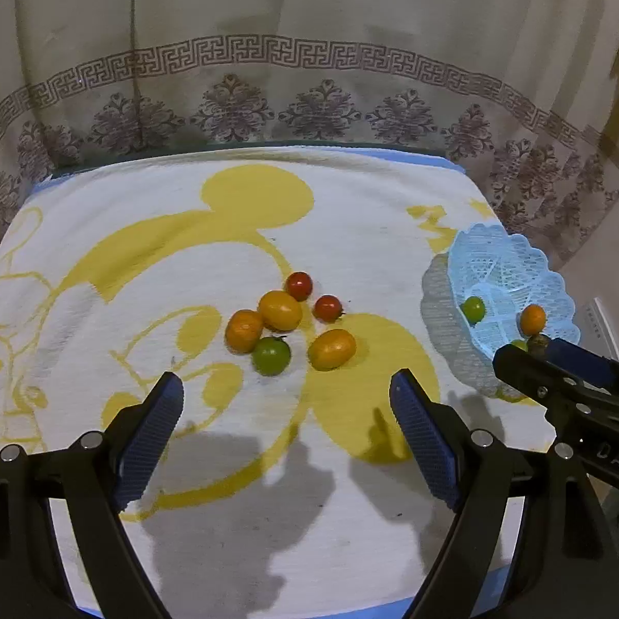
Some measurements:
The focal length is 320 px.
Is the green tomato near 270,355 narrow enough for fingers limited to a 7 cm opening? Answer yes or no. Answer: Yes.
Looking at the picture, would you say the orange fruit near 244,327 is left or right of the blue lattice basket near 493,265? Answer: Left.
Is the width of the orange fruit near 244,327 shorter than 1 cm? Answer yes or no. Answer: No.
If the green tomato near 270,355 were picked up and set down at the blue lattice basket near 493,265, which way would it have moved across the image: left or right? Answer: Right.
